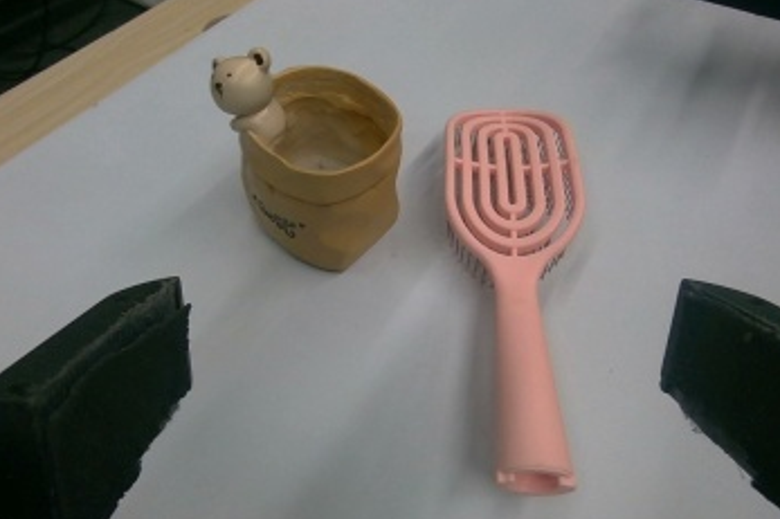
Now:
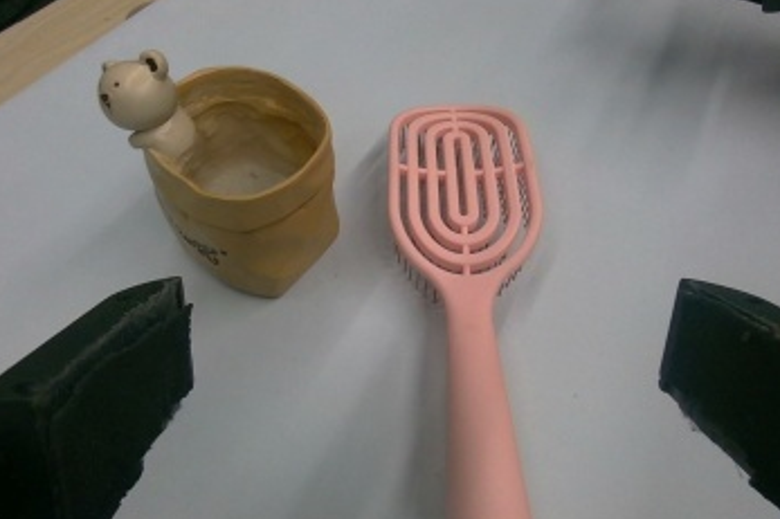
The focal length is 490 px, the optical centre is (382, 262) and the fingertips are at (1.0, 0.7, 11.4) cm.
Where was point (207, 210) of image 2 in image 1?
[296, 183]
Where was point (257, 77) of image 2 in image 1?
[336, 76]
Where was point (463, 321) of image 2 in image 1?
[510, 296]
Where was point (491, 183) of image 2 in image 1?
[537, 176]
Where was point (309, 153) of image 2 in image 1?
[379, 143]
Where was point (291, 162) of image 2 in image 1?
[357, 154]
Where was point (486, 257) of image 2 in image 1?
[532, 241]
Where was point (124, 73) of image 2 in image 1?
[235, 66]
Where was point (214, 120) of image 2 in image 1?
[295, 113]
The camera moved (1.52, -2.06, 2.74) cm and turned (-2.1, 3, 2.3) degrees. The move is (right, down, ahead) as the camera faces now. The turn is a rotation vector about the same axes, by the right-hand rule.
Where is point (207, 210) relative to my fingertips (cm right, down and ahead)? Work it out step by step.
Same point in image 1: (296, 183)
Lens distortion: small
Corrected for the turn = (296, 183) rotated by (2.1, -3, -2.3) degrees = (265, 168)
Shift in x = 265 - 207 = 58 px
Pixels from centre = 265 - 382 = -117 px
Depth = (focal length * move right - pixels from centre * move ahead) / shift = (490 * 1.52 - (-117) * 2.74) / 58 = (744.8 - (-320.58)) / 58 = 1065.38 / 58 = 18.4 cm
Right of the camera = (x - centre x) * depth / focal length = (207 - 382) * 18.4 / 490 = -6.6 cm
Down from the camera = (y - centre y) * depth / focal length = (210 - 262) * 18.4 / 490 = -2.0 cm
From the fingertips = (right, down, depth) - fingertips = (-6.6, -2.0, 18.4) - (1.0, 0.7, 11.4) = (-7.6, -2.7, 7.0) cm
Is that point where the fingertips would close? no
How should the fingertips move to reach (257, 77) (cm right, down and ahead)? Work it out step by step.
Same point in image 1: (336, 76)
Lens distortion: small
Corrected for the turn = (336, 76) rotated by (2.1, -3, -2.3) degrees = (301, 56)
Shift in x = 301 - 257 = 44 px
Pixels from centre = 301 - 382 = -81 px
Depth = (focal length * move right - pixels from centre * move ahead) / shift = (490 * 1.52 - (-81) * 2.74) / 44 = (744.8 - (-221.94)) / 44 = 966.74 / 44 = 22.0 cm
Right of the camera = (x - centre x) * depth / focal length = (257 - 382) * 22.0 / 490 = -5.6 cm
Down from the camera = (y - centre y) * depth / focal length = (77 - 262) * 22.0 / 490 = -8.3 cm
From the fingertips = (right, down, depth) - fingertips = (-5.6, -8.3, 22.0) - (1.0, 0.7, 11.4) = (-6.6, -9.0, 10.6) cm
Is that point where the fingertips would close? no
